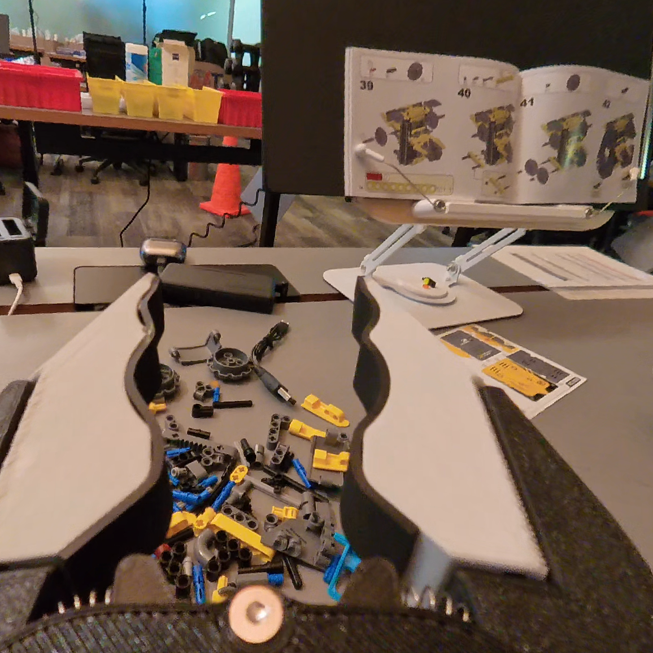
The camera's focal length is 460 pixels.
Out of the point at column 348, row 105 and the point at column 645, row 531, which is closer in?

The point at column 645, row 531

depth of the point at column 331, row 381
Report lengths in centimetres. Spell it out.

Forty-one centimetres

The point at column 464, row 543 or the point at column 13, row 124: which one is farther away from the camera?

The point at column 13, row 124

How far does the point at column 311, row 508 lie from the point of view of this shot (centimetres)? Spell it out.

Twenty-seven centimetres

